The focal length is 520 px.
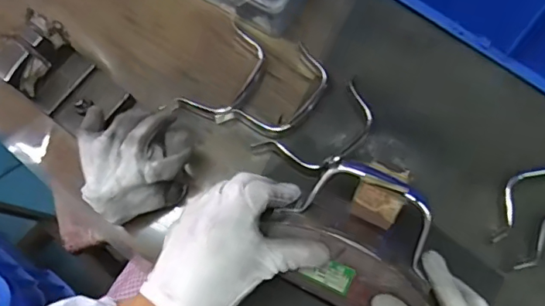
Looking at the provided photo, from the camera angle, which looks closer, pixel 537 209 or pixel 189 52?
pixel 537 209

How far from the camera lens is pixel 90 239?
2.867ft

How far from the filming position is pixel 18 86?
440 mm

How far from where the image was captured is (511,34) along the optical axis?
0.467 meters

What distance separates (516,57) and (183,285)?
35.6 cm

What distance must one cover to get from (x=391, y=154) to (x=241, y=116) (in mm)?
141

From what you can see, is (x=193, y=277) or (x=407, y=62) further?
(x=407, y=62)

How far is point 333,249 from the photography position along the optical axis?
37.1 centimetres

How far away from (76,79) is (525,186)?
411 mm

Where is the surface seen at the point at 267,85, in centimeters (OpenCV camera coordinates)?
(-0.5, -6.5, 49.3)

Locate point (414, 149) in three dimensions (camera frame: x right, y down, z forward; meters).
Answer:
(0.130, -0.003, 0.471)

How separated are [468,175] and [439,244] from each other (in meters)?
0.068

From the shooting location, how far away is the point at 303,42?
0.504 meters

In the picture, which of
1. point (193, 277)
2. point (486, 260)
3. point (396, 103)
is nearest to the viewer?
point (193, 277)

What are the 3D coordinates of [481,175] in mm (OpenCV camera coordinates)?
(187, 20, 461)

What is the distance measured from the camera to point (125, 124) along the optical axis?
1.399 feet

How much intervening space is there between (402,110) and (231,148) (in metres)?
0.164

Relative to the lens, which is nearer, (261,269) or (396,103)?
(261,269)

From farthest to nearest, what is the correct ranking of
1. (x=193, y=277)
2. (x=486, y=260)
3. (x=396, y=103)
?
(x=396, y=103) > (x=486, y=260) > (x=193, y=277)

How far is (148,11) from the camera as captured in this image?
0.544 m

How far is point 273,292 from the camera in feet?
1.324

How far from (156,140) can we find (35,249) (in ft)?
3.270

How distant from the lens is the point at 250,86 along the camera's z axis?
0.486 m
